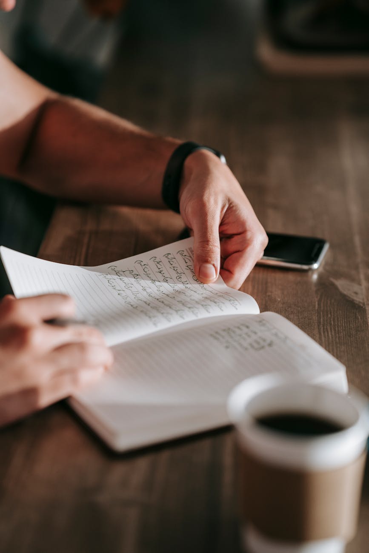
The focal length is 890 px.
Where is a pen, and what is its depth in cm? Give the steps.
Pixel: (65, 322)
Edge pixels: (44, 321), (90, 323)
Size in pixels = sqrt((90 - 44)^2 + (323 - 321)^2) = 46 px
True size ≈ 3.4 cm
Distance from the camera = focal length * true size / size in pixels = 890 * 3.4 / 46 = 65.8 cm
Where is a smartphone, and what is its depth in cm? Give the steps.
Pixel: (293, 252)
Edge pixels: (264, 252), (326, 252)
Size in pixels = 326 - 264 = 62 px
True size ≈ 5.8 cm
Distance from the camera = focal length * true size / size in pixels = 890 * 5.8 / 62 = 83.3 cm
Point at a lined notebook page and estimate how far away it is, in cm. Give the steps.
Pixel: (210, 364)
Edge pixels: (80, 394), (319, 346)
Size in pixels = sqrt((319 - 80)^2 + (394 - 346)^2) = 244 px
True size ≈ 18.0 cm
Distance from the camera = focal length * true size / size in pixels = 890 * 18.0 / 244 = 65.7 cm
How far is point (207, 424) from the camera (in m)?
0.621
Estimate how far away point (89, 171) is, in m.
0.936
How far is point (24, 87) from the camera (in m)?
0.957
